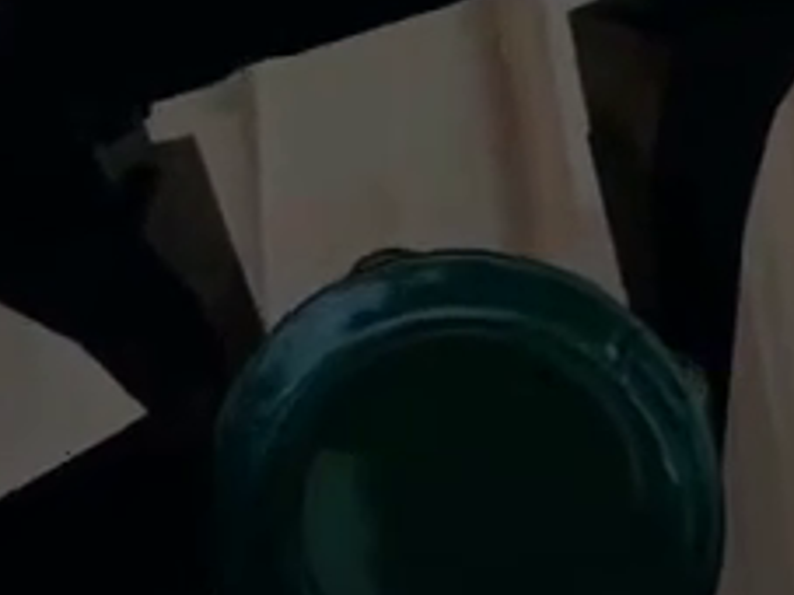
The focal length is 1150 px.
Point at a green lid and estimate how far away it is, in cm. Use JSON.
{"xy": [473, 512], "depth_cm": 9.7}
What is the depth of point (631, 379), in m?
0.095
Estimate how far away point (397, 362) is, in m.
0.096
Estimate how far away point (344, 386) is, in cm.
9.6
